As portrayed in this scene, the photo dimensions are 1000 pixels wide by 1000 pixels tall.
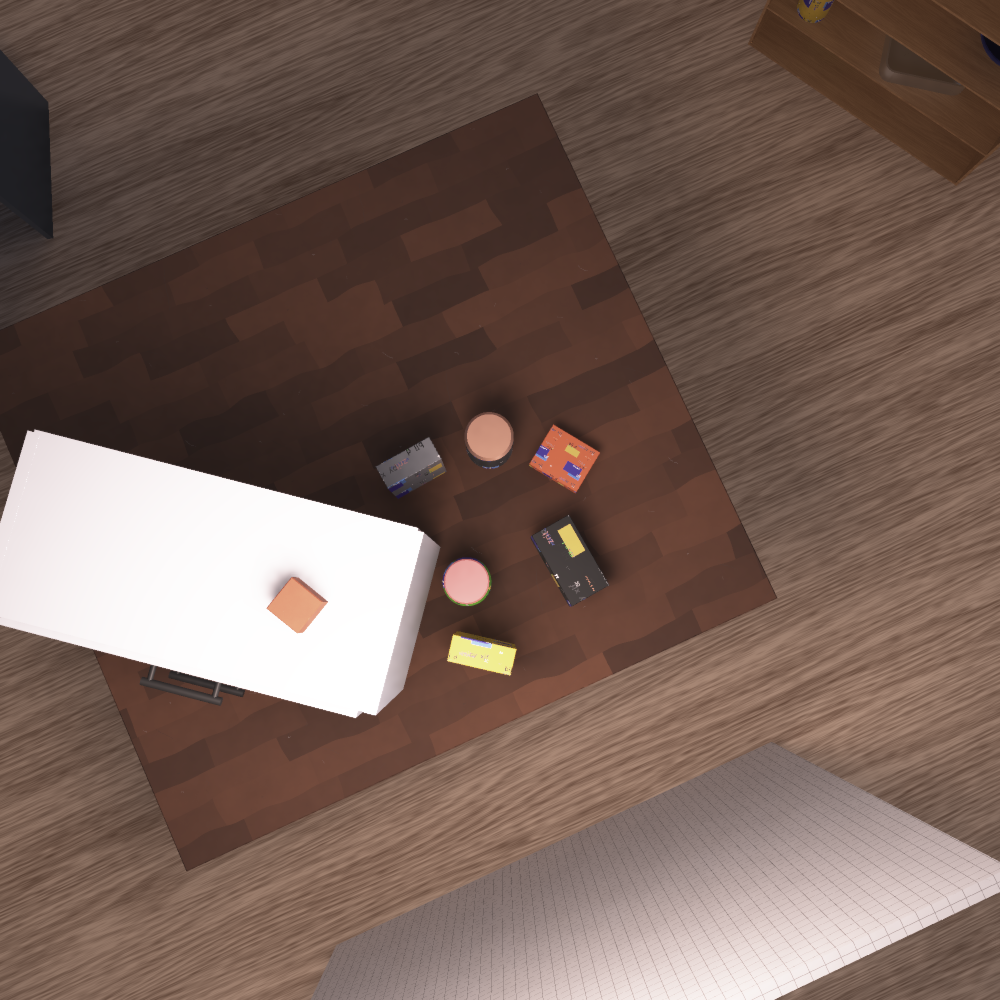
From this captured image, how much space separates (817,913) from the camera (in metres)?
1.44

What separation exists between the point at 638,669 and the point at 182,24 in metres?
1.79

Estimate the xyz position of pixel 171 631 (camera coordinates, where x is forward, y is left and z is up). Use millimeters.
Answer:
(1394, 401, -161)

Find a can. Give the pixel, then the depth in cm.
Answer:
(489,440), 170.3 cm

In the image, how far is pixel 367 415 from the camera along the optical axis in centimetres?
181.8

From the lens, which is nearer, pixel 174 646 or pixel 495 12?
pixel 174 646

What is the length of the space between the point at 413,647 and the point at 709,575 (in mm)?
477

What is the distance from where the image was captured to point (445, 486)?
5.932 feet

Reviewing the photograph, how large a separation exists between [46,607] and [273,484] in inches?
18.98

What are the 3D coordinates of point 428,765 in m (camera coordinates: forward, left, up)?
(2.469, 0.155, -0.574)

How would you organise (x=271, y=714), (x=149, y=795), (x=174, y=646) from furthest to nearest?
(x=149, y=795) → (x=271, y=714) → (x=174, y=646)

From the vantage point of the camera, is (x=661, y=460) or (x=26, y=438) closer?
(x=26, y=438)

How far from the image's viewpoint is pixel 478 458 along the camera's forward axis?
170.5 centimetres

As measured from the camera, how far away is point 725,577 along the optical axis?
5.892ft

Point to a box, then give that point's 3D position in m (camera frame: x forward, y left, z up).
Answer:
(569, 561), at (1.725, -0.105, -0.093)

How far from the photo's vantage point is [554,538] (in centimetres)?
172.8

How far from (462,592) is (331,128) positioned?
4.527 ft

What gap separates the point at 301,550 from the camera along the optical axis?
140.2cm

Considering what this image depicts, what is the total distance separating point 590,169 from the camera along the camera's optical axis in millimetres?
2584
